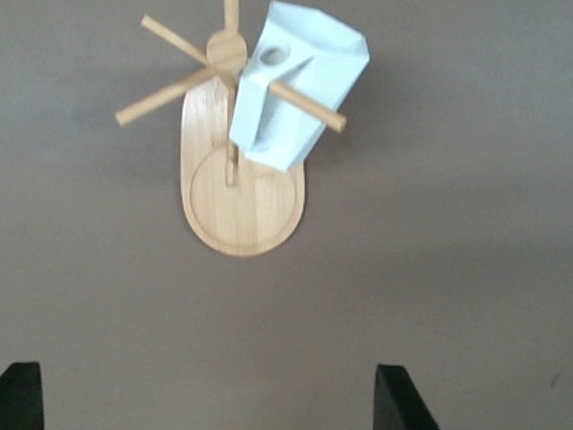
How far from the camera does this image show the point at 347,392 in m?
0.679

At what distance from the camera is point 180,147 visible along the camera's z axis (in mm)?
628

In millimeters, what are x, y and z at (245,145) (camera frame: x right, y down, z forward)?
(-30, -52, 414)

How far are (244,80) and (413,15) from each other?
33.2 cm

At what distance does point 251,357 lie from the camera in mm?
667

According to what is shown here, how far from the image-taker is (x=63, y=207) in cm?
63.0

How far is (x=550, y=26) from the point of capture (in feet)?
2.069

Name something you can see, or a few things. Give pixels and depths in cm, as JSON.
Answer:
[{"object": "rack", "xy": [242, 201], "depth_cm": 63.3}]

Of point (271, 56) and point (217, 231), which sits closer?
point (271, 56)

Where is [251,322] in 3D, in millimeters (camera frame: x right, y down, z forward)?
(-41, 125, 661)

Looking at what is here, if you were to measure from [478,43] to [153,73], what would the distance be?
0.361 m

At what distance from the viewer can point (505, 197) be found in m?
0.656

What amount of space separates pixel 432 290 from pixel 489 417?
6.64 inches

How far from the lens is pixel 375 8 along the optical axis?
2.026ft

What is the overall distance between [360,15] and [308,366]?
40.4cm

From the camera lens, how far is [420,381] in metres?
0.682

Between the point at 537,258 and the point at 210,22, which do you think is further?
the point at 537,258

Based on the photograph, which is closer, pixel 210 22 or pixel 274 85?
pixel 274 85
